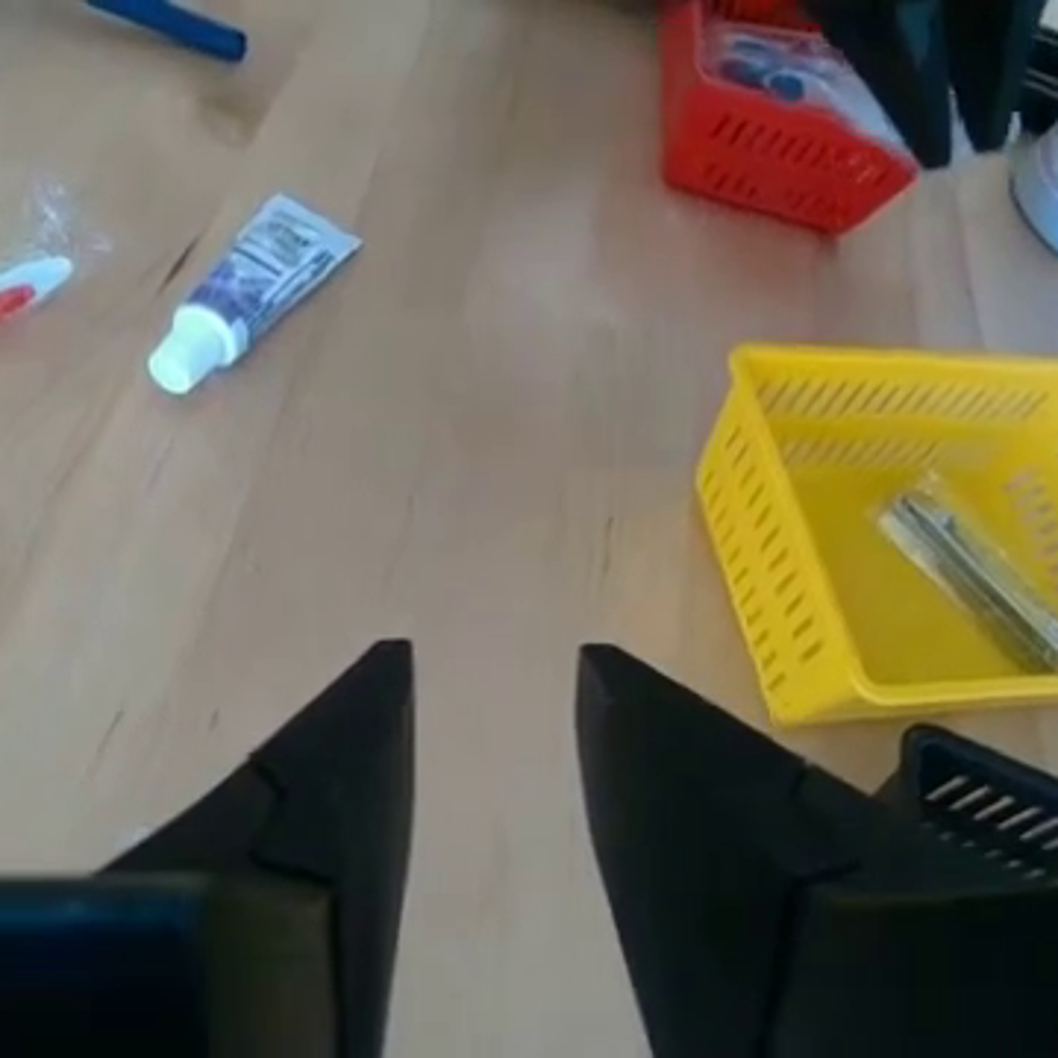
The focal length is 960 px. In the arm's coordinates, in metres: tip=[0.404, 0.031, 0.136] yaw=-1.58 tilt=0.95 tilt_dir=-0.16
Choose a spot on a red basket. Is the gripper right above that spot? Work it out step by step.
Red basket: pixel (771, 148)
Where the gripper would land: (332, 925)
Offset right in the picture ≈ 0.155 m
Offset up in the picture ≈ 0.288 m
Picture right, in the arm's axes = (cos(yaw), sin(yaw)) = (cos(-1.58), sin(-1.58)) = (-0.009, -1.000)
Picture up, in the arm's axes = (-sin(yaw), cos(yaw)) = (1.000, -0.009)
Move = offset right × picture right + offset up × picture up = 0.155 × (-0.009, -1.000) + 0.288 × (1.000, -0.009) = (0.287, -0.158) m
New position = tip + move = (0.404, 0.031) + (0.287, -0.158) = (0.691, -0.127) m
Length of the move = √(0.287² + (-0.158)²) = 0.328 m
Lined up (within 0.02 m)? 0.328 ≥ 0.02, so no
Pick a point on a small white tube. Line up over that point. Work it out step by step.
Small white tube: pixel (251, 289)
Where the gripper would land: (332, 925)
Offset right in the picture ≈ -0.040 m
Offset up in the picture ≈ 0.187 m
Picture right, in the arm's axes = (cos(yaw), sin(yaw)) = (cos(-1.58), sin(-1.58)) = (-0.009, -1.000)
Picture up, in the arm's axes = (-sin(yaw), cos(yaw)) = (1.000, -0.009)
Move = offset right × picture right + offset up × picture up = -0.040 × (-0.009, -1.000) + 0.187 × (1.000, -0.009) = (0.187, 0.038) m
New position = tip + move = (0.404, 0.031) + (0.187, 0.038) = (0.591, 0.069) m
Length of the move = √(0.187² + 0.038²) = 0.191 m
Lined up already (within 0.02 m)? 0.191 ≥ 0.02, so no
